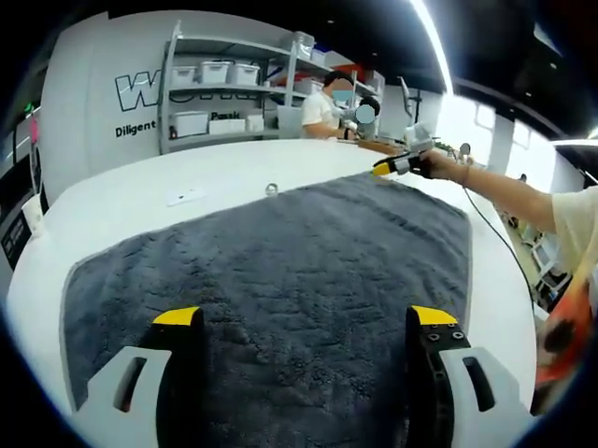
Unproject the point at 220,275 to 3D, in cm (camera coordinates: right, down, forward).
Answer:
(-7.5, 4.7, 16.5)

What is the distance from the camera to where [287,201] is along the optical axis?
322 mm

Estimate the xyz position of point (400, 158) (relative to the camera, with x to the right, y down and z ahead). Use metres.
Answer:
(0.254, -0.171, 0.453)

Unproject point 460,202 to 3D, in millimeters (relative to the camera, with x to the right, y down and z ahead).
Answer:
(487, -68, 471)

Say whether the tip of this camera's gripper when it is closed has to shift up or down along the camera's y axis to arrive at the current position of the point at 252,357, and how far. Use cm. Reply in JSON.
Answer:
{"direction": "down", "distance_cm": 3.6}

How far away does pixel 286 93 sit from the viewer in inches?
82.25

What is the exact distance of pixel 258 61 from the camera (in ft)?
6.97

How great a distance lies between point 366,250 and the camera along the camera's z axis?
0.22 meters

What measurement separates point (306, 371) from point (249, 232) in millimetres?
169

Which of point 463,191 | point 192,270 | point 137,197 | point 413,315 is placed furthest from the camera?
point 463,191

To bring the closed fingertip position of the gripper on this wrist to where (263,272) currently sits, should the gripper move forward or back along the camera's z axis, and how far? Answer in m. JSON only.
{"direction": "forward", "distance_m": 0.054}

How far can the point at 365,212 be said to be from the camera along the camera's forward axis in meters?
0.31

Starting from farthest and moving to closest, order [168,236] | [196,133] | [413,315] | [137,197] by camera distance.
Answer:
[196,133]
[137,197]
[168,236]
[413,315]

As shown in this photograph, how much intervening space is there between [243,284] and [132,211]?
0.890ft

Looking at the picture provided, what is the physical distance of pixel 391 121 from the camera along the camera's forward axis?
4.54 meters

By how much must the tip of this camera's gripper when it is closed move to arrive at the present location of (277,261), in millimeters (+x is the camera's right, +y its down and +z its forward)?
(-23, -13, 68)

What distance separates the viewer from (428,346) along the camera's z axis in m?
0.06

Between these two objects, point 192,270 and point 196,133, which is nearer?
point 192,270

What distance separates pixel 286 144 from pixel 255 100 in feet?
7.07

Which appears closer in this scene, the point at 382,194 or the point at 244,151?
the point at 382,194

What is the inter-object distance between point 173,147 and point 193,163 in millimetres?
1850

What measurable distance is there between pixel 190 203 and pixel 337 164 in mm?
466

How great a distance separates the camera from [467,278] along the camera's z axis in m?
0.18

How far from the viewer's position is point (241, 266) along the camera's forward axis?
18.1 cm

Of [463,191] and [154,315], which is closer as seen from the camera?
[154,315]

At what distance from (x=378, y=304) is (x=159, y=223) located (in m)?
0.29

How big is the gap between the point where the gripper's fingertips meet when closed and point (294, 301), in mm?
31
